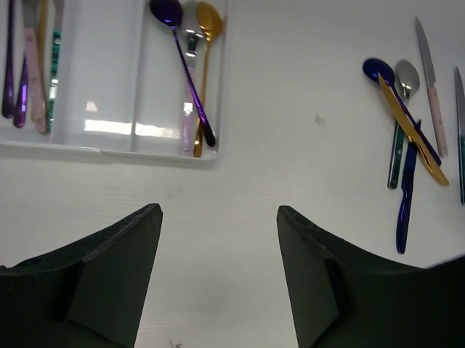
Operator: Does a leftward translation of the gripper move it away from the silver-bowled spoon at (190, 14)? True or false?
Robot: False
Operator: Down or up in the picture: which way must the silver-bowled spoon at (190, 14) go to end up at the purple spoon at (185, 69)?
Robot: Down
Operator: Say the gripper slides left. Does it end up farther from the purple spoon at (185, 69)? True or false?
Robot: False
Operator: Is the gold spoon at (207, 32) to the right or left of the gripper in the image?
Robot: Left
